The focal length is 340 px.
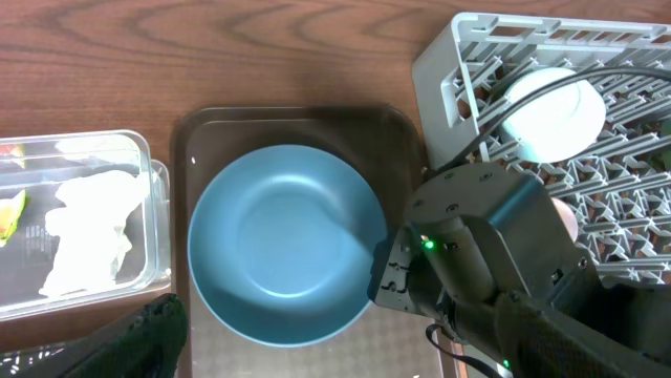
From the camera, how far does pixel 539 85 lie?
40.8 centimetres

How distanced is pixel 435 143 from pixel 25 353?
48.2 centimetres

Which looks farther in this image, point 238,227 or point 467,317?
point 238,227

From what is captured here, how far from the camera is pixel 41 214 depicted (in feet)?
1.08

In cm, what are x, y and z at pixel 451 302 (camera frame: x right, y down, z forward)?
(6.7, 6.7, 20.1)

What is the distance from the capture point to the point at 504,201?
15.0 cm

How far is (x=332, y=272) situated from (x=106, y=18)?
40.6 centimetres

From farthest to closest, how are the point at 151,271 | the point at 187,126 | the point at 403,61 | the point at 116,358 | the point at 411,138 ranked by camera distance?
1. the point at 403,61
2. the point at 411,138
3. the point at 187,126
4. the point at 151,271
5. the point at 116,358

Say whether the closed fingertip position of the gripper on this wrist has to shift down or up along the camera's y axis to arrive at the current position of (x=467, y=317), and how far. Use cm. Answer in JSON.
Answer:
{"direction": "down", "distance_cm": 3.5}

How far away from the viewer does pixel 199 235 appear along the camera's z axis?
0.33 m

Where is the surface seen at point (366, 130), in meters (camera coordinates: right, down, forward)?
(0.037, -0.077, 0.446)

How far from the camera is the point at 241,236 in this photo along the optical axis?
0.36 meters

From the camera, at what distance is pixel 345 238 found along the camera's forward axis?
385 mm

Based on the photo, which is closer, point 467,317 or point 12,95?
point 467,317

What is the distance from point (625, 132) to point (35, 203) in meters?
0.78

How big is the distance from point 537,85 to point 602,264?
263 millimetres

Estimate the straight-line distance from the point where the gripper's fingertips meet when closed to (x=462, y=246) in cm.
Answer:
8.7

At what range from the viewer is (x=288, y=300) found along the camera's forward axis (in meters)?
0.36

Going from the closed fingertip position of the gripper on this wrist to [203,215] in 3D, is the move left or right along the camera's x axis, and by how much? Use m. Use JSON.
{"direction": "left", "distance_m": 0.132}

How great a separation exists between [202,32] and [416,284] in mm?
397

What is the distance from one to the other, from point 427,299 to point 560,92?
313 mm

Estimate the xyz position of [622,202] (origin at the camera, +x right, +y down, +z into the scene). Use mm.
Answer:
(411, 18, 488)

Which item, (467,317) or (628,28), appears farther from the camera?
(628,28)

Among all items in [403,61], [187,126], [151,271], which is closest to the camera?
[151,271]

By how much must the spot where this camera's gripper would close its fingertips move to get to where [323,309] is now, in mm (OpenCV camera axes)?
(-14, 89, 255)

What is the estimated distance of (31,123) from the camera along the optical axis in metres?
0.36

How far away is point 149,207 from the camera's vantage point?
0.35 meters
